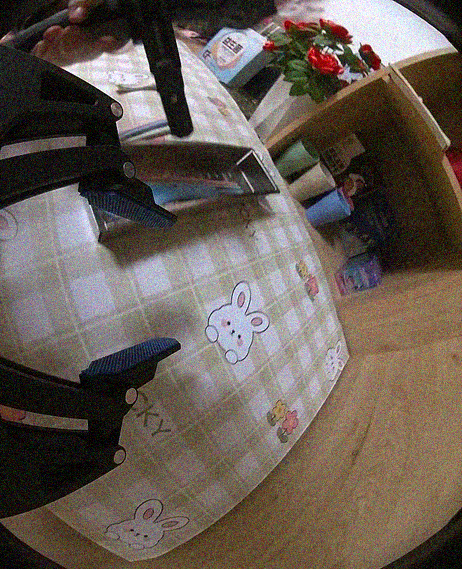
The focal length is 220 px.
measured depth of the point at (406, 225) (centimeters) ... 51.8
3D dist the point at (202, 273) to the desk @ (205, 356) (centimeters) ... 9.1
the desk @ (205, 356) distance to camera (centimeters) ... 22.2
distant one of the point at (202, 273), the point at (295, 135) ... point at (295, 135)
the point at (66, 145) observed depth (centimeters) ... 16.9
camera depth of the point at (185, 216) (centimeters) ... 25.0
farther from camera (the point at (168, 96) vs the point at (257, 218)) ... point at (257, 218)
